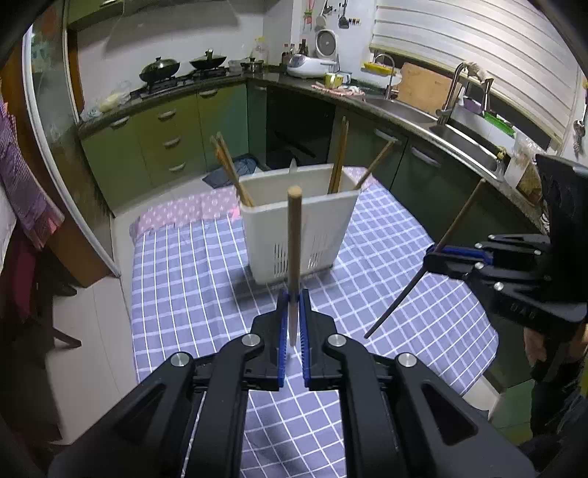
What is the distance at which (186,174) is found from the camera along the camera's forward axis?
165.3 centimetres

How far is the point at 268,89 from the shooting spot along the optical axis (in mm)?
1252

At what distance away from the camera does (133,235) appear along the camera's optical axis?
0.446m

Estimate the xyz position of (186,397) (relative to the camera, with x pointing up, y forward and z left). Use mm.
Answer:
(-52, 56, 35)

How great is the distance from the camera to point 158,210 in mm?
451

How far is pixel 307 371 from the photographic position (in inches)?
2.83

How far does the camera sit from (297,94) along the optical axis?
1.087 metres

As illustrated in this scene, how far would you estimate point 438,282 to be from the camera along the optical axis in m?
0.364

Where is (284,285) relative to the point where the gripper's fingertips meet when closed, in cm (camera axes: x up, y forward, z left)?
(-3.5, 21.9, 1.0)

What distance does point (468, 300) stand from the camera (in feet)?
1.106

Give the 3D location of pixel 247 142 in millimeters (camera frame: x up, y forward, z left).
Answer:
(860, 1823, 383)

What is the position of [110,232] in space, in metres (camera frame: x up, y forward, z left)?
(0.064, 1.254, 1.312)

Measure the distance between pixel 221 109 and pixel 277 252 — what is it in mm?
1603

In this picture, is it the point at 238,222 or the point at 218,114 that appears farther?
the point at 218,114

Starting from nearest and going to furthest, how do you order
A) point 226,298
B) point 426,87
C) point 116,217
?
point 226,298 < point 426,87 < point 116,217

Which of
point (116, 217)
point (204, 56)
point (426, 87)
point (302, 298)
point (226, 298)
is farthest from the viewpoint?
point (116, 217)

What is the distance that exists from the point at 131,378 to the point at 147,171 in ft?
4.557

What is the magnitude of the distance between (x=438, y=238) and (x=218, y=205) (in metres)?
0.867

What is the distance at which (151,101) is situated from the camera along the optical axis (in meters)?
1.055

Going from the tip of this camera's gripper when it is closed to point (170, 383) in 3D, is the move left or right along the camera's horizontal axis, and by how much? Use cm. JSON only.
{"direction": "left", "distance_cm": 4.0}

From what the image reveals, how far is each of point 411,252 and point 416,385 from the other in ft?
1.338

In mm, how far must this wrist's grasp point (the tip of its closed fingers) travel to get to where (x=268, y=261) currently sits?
176

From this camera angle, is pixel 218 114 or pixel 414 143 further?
pixel 218 114

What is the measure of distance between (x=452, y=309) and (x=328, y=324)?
0.373 meters

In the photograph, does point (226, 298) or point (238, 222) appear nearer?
point (226, 298)

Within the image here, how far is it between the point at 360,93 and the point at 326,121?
267 mm

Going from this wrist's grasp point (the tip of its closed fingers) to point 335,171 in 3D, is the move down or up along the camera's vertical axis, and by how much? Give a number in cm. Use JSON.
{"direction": "up", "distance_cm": 12.8}
